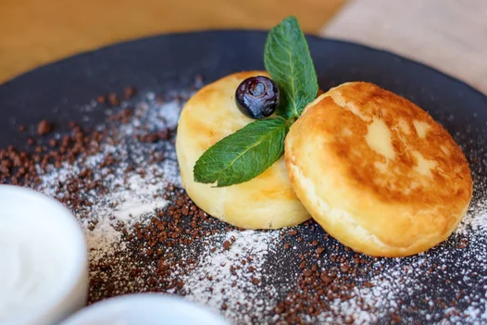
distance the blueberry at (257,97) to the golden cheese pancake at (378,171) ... 0.052 metres
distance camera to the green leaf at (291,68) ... 0.361 metres
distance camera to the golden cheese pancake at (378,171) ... 0.324 metres
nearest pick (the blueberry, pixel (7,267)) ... Pixel (7,267)
